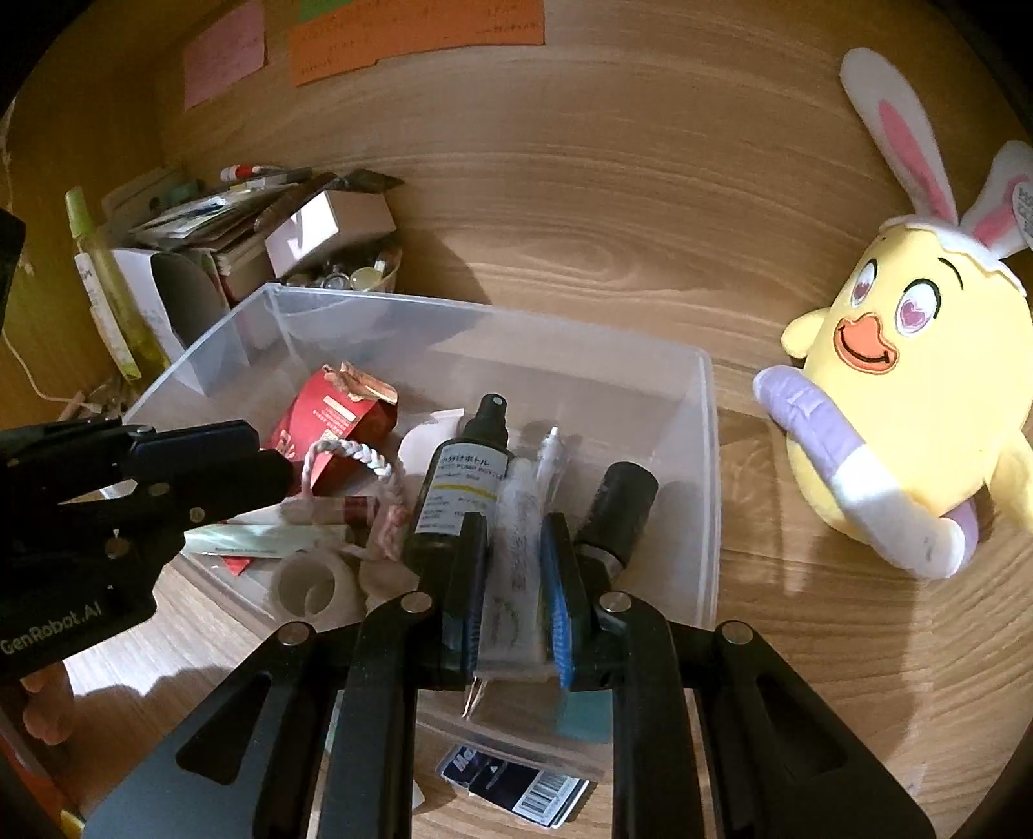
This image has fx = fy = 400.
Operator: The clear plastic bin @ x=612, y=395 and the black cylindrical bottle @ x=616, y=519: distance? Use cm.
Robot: 6.4 cm
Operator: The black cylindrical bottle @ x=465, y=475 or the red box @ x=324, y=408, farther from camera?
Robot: the red box
